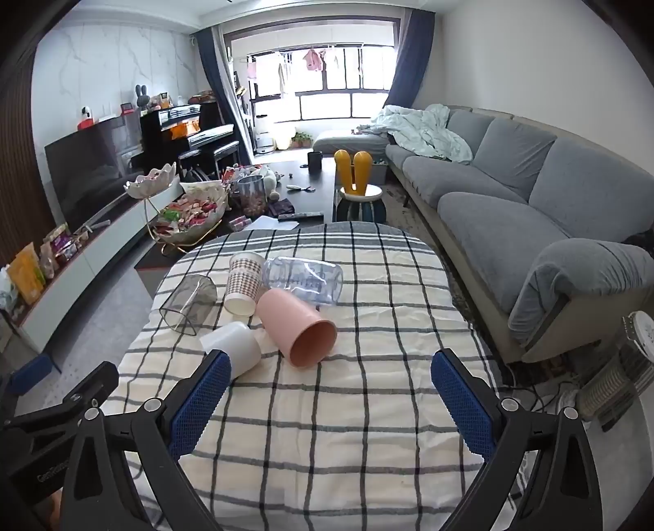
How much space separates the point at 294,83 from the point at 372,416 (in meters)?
4.902

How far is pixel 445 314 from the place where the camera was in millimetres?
373

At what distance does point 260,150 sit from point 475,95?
12.221 ft

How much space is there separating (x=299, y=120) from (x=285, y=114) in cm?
28.9

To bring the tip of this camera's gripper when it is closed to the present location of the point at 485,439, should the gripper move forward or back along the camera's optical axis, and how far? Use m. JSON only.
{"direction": "back", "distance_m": 0.074}

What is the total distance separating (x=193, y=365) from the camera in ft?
1.036

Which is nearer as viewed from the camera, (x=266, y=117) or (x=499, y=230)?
(x=499, y=230)

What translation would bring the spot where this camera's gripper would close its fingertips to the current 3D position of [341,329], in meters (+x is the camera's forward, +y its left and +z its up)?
(0.238, -0.015, -0.034)

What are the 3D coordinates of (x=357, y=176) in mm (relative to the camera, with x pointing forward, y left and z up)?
(1323, -151, 588)

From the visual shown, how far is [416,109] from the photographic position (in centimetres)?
256.0

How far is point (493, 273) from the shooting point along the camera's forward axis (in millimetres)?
658

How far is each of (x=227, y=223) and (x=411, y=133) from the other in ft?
6.176

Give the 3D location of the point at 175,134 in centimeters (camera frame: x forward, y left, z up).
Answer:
(180.0, 151.5, 143.5)

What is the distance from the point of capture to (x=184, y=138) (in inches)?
69.62

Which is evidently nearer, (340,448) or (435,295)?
(340,448)

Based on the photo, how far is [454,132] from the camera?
71.47 inches

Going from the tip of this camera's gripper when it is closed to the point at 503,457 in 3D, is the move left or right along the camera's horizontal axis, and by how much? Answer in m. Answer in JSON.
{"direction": "right", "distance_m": 0.042}

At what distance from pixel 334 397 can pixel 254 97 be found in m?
5.027

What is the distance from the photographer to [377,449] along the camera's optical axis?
0.228 metres

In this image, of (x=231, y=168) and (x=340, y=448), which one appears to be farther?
(x=231, y=168)

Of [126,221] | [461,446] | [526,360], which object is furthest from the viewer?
[126,221]

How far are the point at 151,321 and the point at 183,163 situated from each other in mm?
2368

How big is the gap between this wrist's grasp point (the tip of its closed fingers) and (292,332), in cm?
16.3

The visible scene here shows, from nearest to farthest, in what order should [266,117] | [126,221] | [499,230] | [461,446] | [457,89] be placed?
[461,446] → [499,230] → [126,221] → [457,89] → [266,117]

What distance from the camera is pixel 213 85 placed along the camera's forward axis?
2329mm

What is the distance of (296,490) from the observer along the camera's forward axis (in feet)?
0.635

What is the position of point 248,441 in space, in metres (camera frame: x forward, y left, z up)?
(0.236, 0.095, -0.184)
